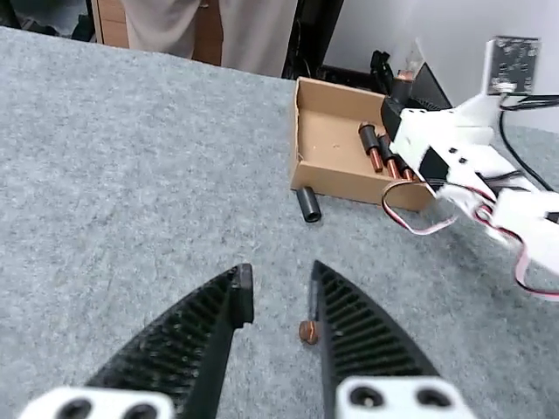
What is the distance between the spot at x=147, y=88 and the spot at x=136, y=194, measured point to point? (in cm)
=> It's about 16.1 cm.
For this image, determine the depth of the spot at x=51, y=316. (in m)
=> Depth: 0.302 m.
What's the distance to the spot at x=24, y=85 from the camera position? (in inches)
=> Somewhere near 17.8 in.
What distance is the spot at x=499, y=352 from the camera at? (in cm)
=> Maybe 32.8 cm.
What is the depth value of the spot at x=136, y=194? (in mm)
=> Approximately 379 mm.
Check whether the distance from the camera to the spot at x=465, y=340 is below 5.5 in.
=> no
